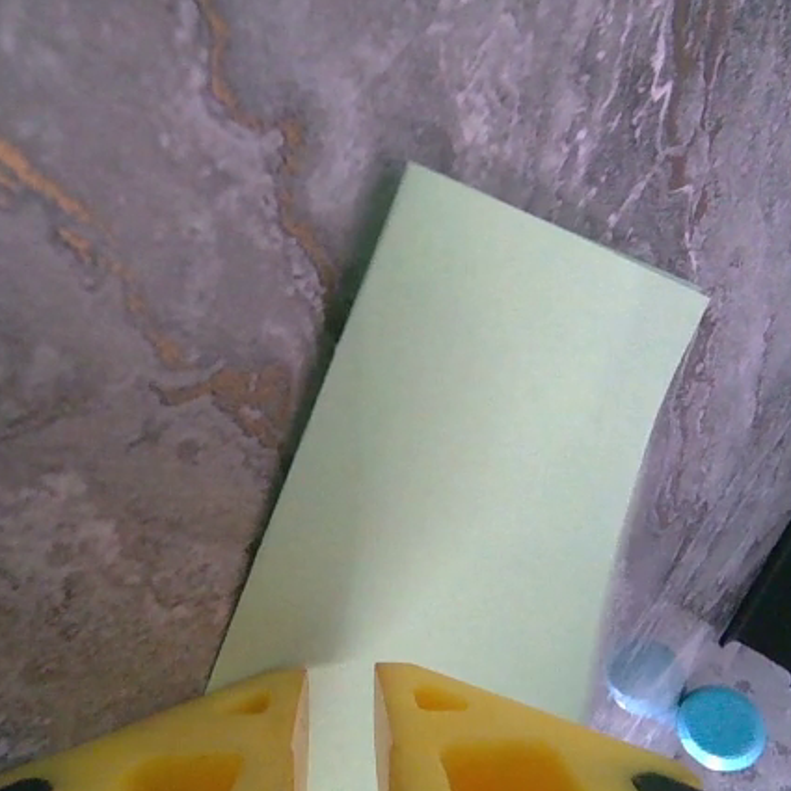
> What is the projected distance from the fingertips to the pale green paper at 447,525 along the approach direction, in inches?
0.4
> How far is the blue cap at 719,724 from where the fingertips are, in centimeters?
39.3
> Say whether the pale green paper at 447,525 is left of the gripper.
No.
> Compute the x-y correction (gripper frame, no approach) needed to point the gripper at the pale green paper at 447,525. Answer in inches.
right 0.6, up 0.8
